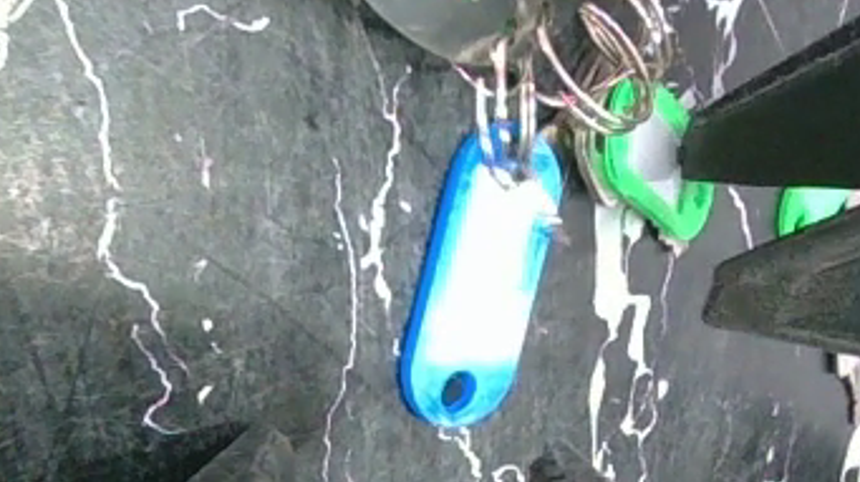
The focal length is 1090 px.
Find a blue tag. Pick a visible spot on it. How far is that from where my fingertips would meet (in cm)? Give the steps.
Where the fingertips would meet: at (404, 451), depth ≈ 14.9 cm
Blue tag: at (490, 241), depth ≈ 16.8 cm
Forward = object depth - fingertip depth = 16.8 - 14.9 = 1.9 cm
Right of the fingertips ≈ 1.3 cm
Down from the fingertips ≈ -3.0 cm
Total distance = √(forward² + right² + down²) = √(1.9² + 1.3² + (-3.0)²) = 3.8 cm
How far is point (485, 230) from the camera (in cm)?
16.8
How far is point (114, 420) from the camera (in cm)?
13.1
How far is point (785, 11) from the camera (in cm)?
23.4
